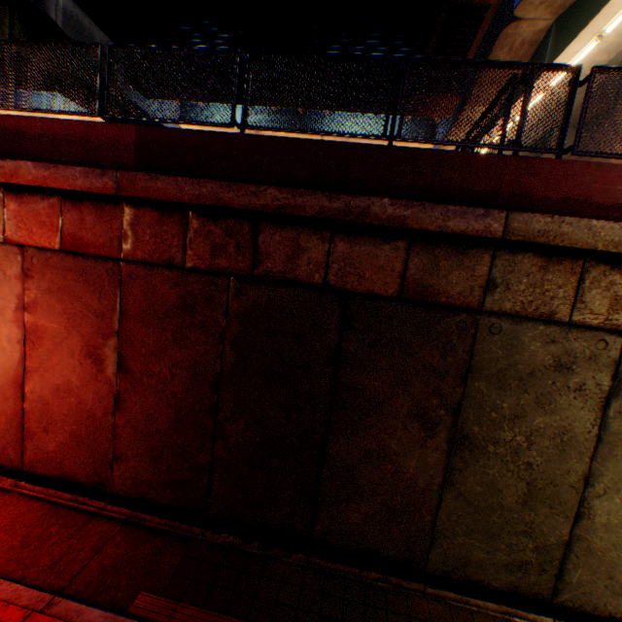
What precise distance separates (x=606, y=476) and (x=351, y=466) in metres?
3.87

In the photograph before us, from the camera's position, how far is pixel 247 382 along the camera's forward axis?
544 cm

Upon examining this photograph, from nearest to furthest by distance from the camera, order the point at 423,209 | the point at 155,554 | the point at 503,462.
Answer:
the point at 423,209 < the point at 503,462 < the point at 155,554

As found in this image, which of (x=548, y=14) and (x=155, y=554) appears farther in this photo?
(x=548, y=14)

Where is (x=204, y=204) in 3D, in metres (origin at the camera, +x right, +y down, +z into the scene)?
(-1.70, -1.70, 4.96)

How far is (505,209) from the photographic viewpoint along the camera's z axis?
466 cm

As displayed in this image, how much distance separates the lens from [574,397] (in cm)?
470

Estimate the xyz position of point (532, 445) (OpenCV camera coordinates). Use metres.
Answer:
(3.45, 2.10, 4.86)

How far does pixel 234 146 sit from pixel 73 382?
534 centimetres

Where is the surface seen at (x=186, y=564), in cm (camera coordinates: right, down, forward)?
(-209, 425, 521)

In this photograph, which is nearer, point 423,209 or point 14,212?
point 423,209

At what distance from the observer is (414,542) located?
5340mm

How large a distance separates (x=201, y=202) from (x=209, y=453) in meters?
4.42

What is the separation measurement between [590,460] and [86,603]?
25.4ft

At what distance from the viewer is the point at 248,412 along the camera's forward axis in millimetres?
5500

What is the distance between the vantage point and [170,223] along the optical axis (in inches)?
207

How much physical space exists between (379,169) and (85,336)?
6.02m

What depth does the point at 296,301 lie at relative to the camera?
5.14m

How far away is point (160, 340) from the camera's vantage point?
221 inches

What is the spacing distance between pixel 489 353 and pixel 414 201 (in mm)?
2571

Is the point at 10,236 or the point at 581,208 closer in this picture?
the point at 581,208

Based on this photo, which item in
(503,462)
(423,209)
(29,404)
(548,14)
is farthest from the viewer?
(548,14)

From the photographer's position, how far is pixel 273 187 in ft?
15.6
